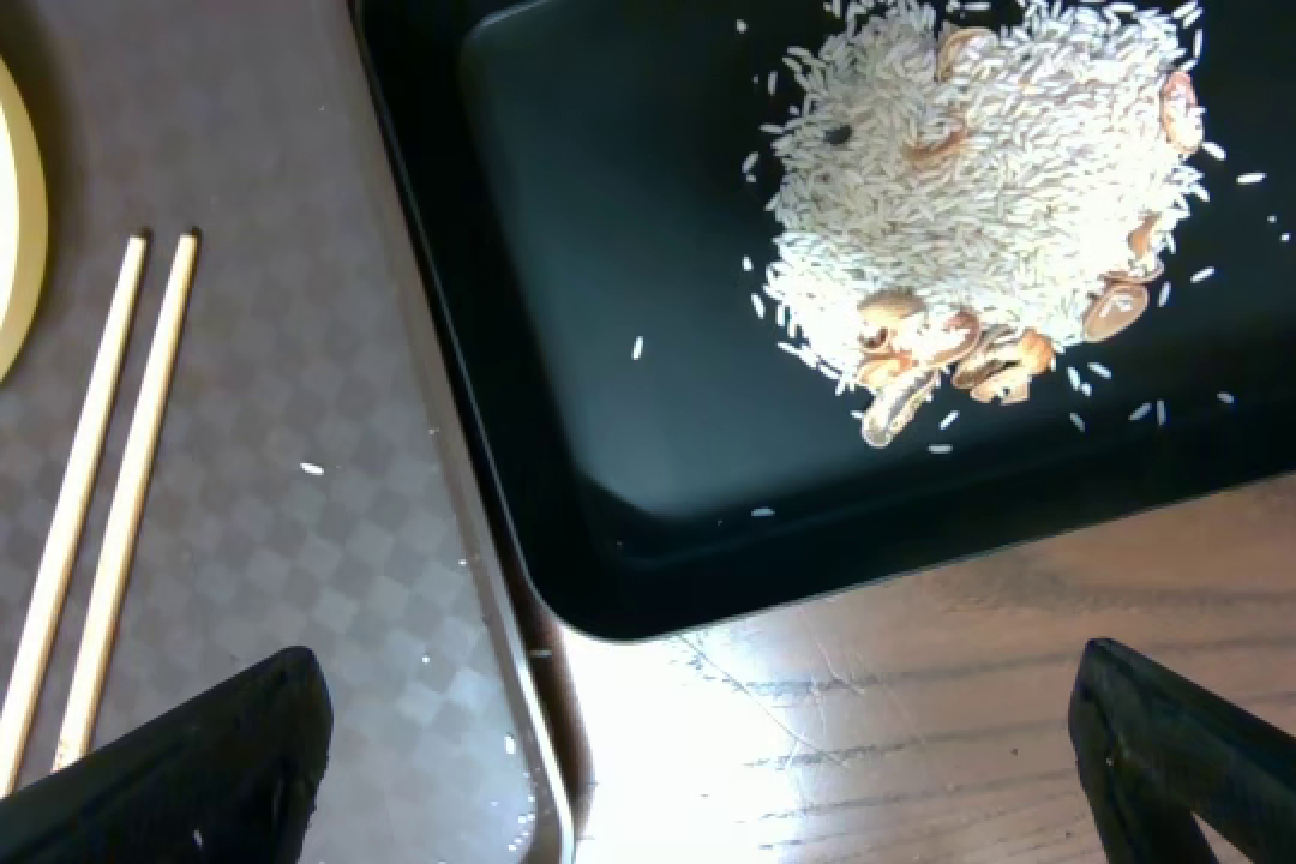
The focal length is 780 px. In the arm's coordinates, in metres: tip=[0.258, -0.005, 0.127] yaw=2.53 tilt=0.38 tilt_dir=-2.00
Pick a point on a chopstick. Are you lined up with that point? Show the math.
Chopstick: at (70, 514)
Where the gripper would land: (719, 519)
Offset right in the image: about -0.209 m
Offset up in the image: about -0.002 m
Image right, in the arm's axes = (cos(yaw), sin(yaw)) = (cos(2.53), sin(2.53)) = (-0.819, 0.574)
Image up, in the arm's axes = (-sin(yaw), cos(yaw)) = (-0.574, -0.819)
Move = offset right * image right + offset up * image up = -0.209 * (-0.819, 0.574) + (-0.002) * (-0.574, -0.819) = (0.172, -0.118) m
Goal = tip + move = (0.258, -0.005) + (0.172, -0.118) = (0.430, -0.123) m
Length of the move = sqrt(0.172^2 + (-0.118)^2) = 0.209 m
Lined up (within 0.02 m)? 0.209 >= 0.02, so no
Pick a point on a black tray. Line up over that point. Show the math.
Black tray: at (577, 109)
Where the gripper would land: (719, 519)
Offset right in the image: about -0.041 m
Offset up in the image: about 0.120 m
Image right, in the arm's axes = (cos(yaw), sin(yaw)) = (cos(2.53), sin(2.53)) = (-0.819, 0.574)
Image up, in the arm's axes = (-sin(yaw), cos(yaw)) = (-0.574, -0.819)
Move = offset right * image right + offset up * image up = -0.041 * (-0.819, 0.574) + 0.120 * (-0.574, -0.819) = (-0.035, -0.122) m
Goal = tip + move = (0.258, -0.005) + (-0.035, -0.122) = (0.223, -0.127) m
Length of the move = sqrt((-0.035)^2 + (-0.122)^2) = 0.127 m
Lined up before moving (within 0.02 m)? 0.127 >= 0.02, so no
